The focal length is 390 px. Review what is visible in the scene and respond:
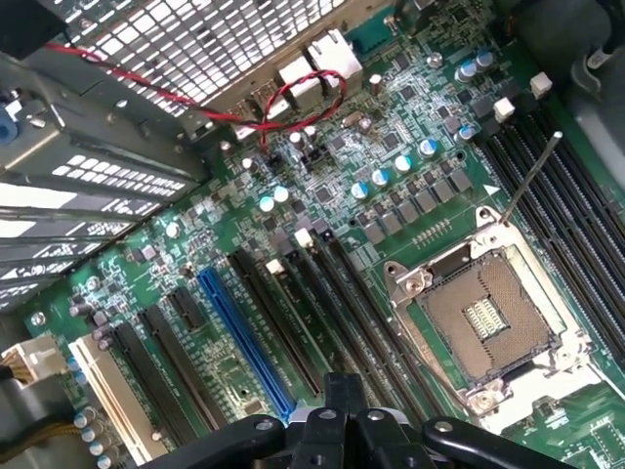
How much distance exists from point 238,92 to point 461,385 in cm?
18.9

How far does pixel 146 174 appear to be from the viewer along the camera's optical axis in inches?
6.53

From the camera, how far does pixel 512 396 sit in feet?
0.644

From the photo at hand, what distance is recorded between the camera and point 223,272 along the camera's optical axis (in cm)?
21.8

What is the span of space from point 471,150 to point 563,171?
4.7 centimetres

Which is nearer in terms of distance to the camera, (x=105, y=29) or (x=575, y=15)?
(x=105, y=29)

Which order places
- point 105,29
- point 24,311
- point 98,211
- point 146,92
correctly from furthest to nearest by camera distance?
point 24,311 → point 98,211 → point 146,92 → point 105,29

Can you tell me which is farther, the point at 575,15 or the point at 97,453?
the point at 97,453

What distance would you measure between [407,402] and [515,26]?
8.02 inches

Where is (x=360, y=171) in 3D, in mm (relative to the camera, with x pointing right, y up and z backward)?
(27, 37, -208)

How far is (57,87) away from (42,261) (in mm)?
111

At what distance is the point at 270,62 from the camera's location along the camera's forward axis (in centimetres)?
17.9

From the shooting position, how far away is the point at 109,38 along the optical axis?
4.52 inches

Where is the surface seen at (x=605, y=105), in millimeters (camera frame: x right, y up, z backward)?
(138, 63, -178)

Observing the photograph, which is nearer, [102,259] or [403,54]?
[403,54]

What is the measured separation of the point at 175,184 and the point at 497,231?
0.169 metres

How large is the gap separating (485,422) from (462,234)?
97 mm

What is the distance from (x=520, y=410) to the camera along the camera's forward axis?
19.3cm

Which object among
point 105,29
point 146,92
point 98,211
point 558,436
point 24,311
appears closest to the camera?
point 105,29

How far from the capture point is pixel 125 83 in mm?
137

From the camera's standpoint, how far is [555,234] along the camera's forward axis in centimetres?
19.8

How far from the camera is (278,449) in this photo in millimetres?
91

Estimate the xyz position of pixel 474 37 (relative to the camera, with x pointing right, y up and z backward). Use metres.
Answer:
(0.086, 0.106, -0.201)
